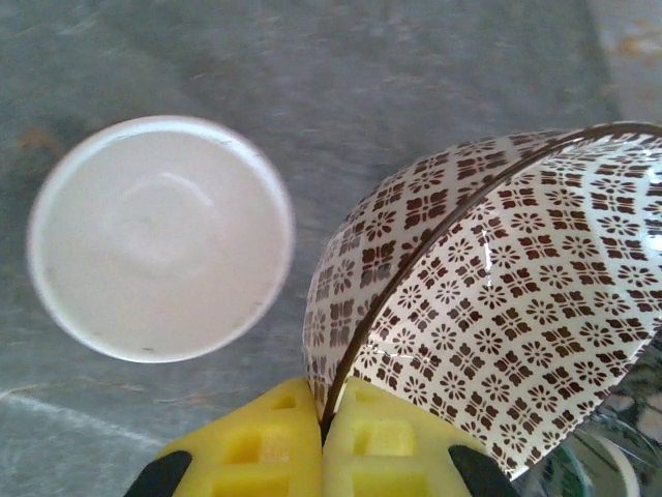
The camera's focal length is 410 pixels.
Which object has the greater depth, the spot at x=144, y=93 or the brown-patterned bowl at x=497, y=311?
the spot at x=144, y=93
i need the depth for the spot at x=367, y=257
Write numbers in words.
eight centimetres
How far is the spot at x=208, y=110 from where the picture was taken? Write numbers in words.
twenty-four centimetres
From where this photo was taken, how far away is the spot at x=390, y=351? Write numbers in words.
fourteen centimetres
Find the real distance, not the image one, between the spot at x=468, y=88 and the brown-patterned bowl at x=497, y=311. Write numbers in words.
twenty-six centimetres
Quick one: depth of the spot at x=217, y=122? Write numbers in words.
twenty-four centimetres
